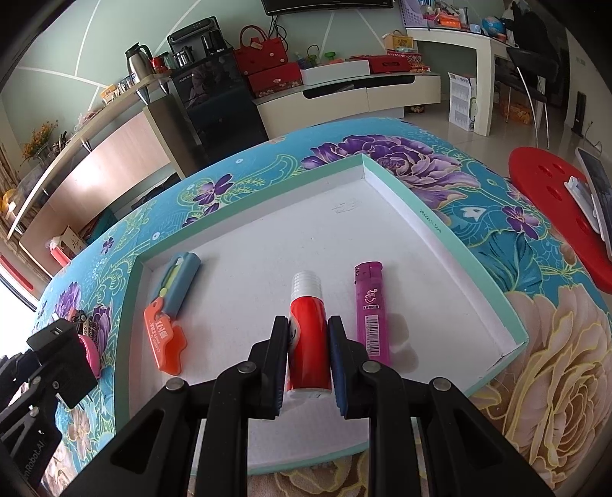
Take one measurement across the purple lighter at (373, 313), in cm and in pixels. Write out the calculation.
True size: about 1.9 cm
Edge pixels: (356, 315), (385, 312)
Size in pixels = sqrt((385 - 356)^2 + (315 - 312)^2) = 29 px
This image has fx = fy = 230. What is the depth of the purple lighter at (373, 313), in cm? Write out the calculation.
Depth = focal length * true size / size in pixels = 230 * 1.9 / 29 = 15.1 cm
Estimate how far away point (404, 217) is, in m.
0.197
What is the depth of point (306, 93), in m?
1.039
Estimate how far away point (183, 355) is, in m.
0.168
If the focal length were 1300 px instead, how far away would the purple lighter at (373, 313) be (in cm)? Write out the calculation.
Depth = focal length * true size / size in pixels = 1300 * 1.9 / 29 = 85.2 cm
